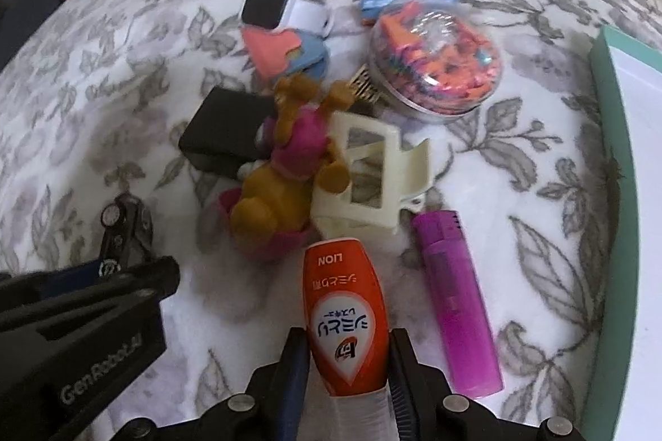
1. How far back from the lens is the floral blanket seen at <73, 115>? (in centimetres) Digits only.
22.0
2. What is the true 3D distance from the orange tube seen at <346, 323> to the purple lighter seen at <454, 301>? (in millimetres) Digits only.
51
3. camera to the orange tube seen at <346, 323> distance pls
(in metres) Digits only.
0.107
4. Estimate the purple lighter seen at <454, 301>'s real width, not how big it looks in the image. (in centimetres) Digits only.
2.1
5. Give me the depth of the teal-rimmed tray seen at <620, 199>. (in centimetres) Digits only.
12.9
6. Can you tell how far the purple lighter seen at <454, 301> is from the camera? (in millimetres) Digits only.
134
